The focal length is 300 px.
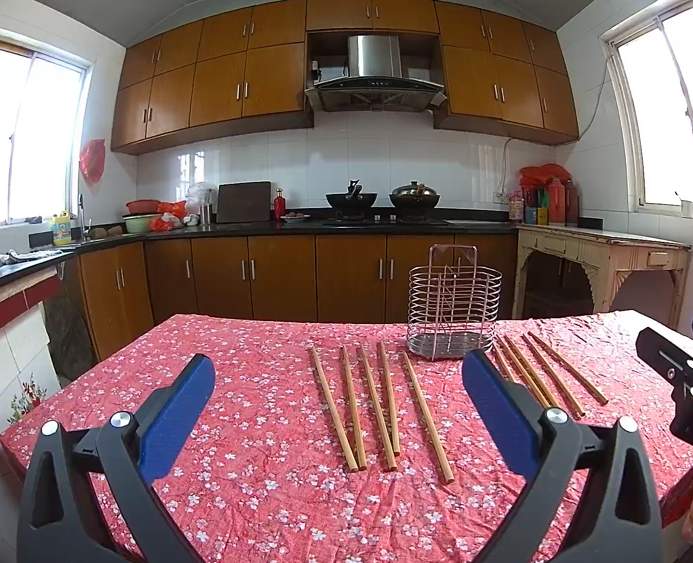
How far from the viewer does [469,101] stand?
1522mm

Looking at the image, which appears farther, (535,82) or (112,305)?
(535,82)

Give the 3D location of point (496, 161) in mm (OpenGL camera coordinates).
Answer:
(1151, 901, -1938)

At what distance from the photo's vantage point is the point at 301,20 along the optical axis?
1.408 meters

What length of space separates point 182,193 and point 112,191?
2.056 feet

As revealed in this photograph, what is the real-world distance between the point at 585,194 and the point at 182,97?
2976 millimetres

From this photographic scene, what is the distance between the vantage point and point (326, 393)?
1.148 ft

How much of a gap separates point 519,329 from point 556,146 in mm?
2273

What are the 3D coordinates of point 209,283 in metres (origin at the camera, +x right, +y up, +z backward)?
(-0.805, -0.015, -1.624)

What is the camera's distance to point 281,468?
228mm

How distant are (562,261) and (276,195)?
2006mm

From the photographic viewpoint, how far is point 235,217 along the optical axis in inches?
79.01

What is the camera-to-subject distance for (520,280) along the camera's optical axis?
4.858 ft

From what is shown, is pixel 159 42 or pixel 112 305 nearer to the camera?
pixel 112 305

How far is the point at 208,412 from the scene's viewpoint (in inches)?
11.74

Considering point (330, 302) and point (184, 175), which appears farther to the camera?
point (184, 175)

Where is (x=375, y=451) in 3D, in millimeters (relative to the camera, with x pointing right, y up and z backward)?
(28, -165, -256)

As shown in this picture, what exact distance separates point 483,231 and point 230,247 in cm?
140.4

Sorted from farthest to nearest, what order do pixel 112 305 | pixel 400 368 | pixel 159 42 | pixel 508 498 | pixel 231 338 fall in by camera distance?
pixel 159 42, pixel 112 305, pixel 231 338, pixel 400 368, pixel 508 498

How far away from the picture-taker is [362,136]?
1943mm

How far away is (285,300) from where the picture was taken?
64.42 inches

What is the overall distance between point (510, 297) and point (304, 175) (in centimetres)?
159.7

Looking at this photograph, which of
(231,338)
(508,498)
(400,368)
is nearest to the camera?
(508,498)
